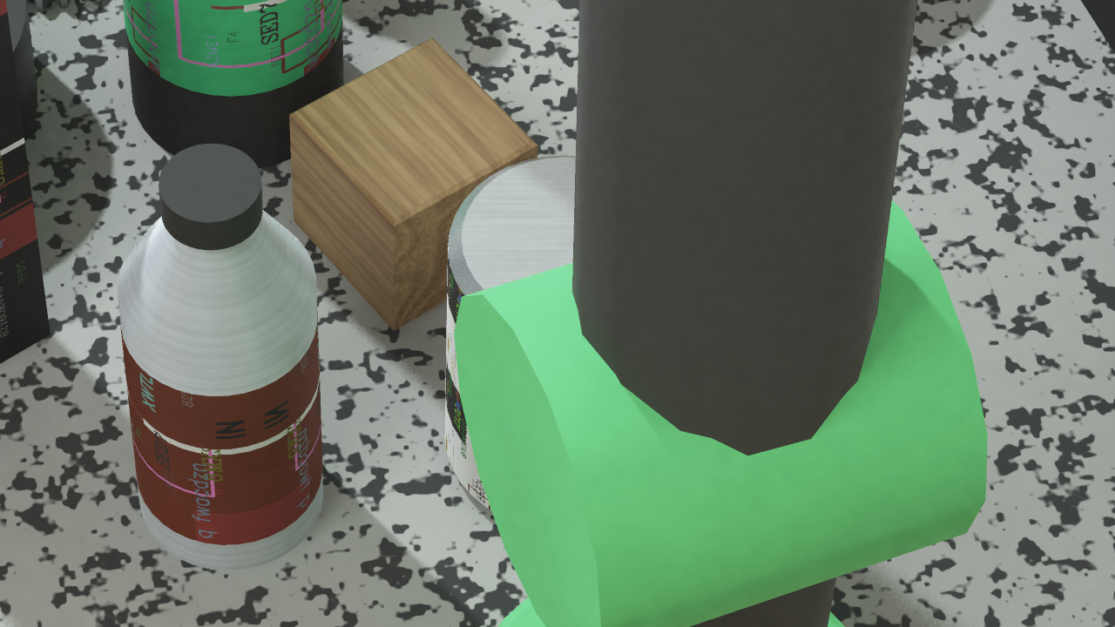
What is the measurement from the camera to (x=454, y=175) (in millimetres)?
1160

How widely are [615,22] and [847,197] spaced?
0.075 meters

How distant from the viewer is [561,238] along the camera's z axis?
3.545 ft

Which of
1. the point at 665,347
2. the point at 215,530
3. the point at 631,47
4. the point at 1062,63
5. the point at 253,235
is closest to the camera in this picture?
the point at 631,47

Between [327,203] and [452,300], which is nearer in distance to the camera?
[452,300]

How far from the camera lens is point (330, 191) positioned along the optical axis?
3.865 ft

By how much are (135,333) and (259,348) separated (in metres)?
0.038

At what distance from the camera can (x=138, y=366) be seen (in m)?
1.063

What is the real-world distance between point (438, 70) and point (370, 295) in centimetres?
8.0

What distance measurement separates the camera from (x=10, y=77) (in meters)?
1.080

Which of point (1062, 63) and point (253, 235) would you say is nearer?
point (253, 235)

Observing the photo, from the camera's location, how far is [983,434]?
90.5 centimetres

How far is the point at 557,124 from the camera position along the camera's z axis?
4.111 ft

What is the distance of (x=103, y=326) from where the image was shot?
1191mm

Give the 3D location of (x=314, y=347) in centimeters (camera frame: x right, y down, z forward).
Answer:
(-7.5, 1.1, 107.6)

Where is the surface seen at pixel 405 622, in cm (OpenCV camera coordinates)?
(-4.9, 9.9, 112.3)

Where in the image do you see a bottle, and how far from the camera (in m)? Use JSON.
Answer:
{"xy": [222, 367], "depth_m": 1.046}

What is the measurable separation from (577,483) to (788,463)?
5.7cm
